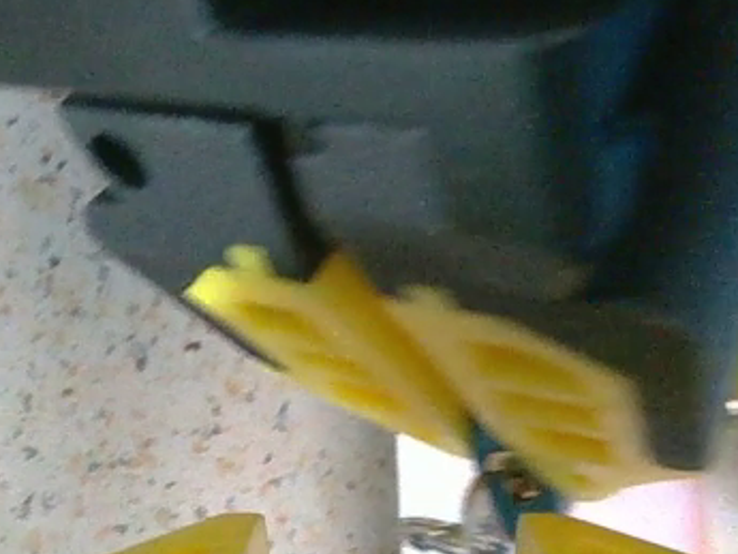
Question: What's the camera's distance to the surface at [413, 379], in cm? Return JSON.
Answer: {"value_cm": 8.6}

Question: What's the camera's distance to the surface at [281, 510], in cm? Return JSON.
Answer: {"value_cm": 18.1}

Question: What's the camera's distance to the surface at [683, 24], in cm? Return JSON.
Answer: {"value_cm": 6.6}

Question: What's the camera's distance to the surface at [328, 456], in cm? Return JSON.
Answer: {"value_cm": 19.2}

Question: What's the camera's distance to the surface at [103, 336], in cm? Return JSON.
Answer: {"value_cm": 16.2}

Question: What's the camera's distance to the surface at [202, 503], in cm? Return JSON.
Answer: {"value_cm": 17.0}

